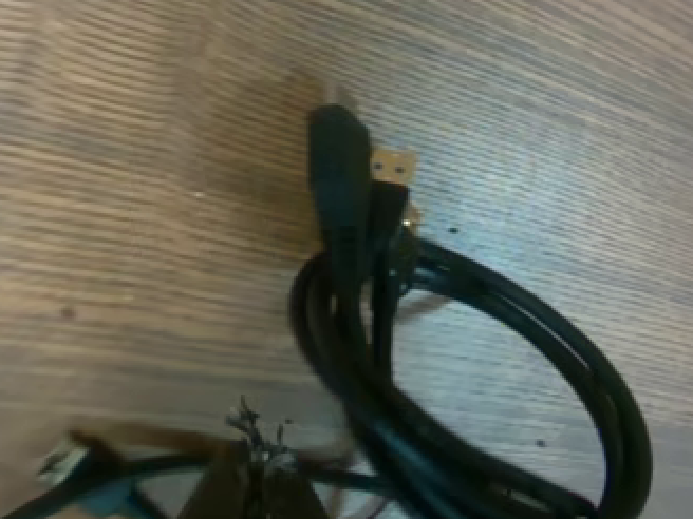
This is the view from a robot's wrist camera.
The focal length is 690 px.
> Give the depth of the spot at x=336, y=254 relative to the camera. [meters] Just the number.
0.168
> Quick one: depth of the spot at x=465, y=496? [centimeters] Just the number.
15.9
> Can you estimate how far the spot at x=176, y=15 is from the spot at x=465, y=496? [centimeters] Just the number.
13.1
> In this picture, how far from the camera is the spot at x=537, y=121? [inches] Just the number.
8.8
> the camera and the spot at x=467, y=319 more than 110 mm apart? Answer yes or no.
yes
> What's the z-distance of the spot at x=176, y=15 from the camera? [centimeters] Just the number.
16.0
